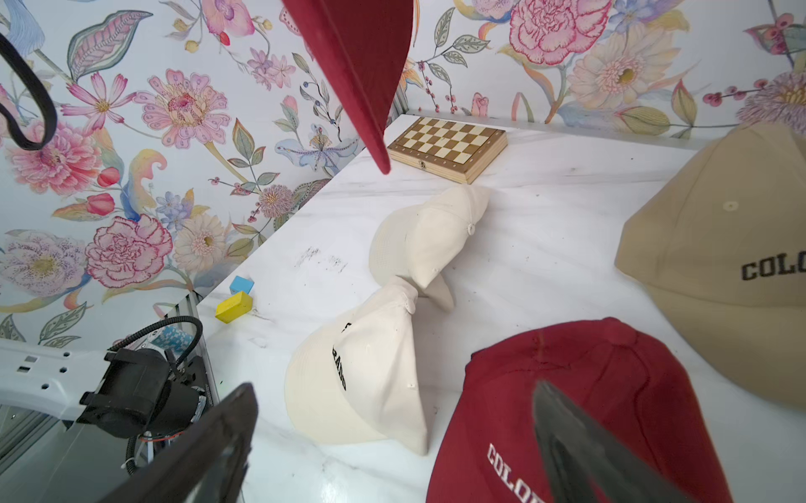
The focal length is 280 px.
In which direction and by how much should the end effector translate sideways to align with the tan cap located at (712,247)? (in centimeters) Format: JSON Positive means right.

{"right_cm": 28.2}

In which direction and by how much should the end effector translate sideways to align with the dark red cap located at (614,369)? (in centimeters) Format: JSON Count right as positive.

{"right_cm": 13.4}

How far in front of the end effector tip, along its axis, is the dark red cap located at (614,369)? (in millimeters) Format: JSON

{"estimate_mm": 60}

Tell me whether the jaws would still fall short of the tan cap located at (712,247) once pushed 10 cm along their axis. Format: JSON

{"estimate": true}

